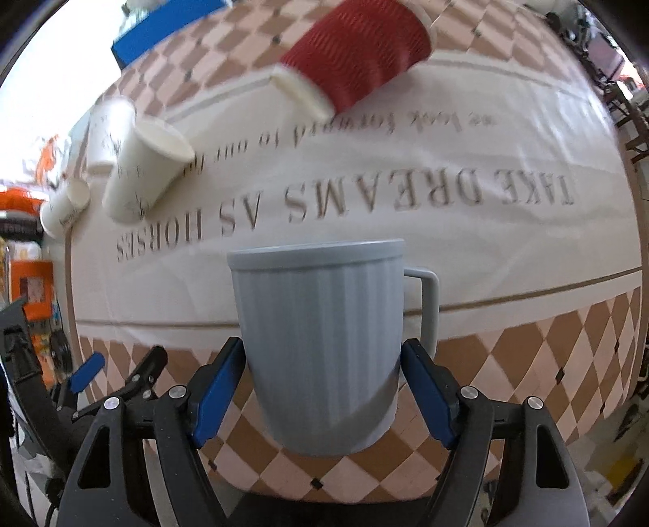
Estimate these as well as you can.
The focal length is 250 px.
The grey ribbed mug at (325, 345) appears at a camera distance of 8.1 centimetres.
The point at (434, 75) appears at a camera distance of 16.2 centimetres.
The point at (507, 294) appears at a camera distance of 15.6 centimetres.
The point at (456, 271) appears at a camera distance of 16.5 centimetres.
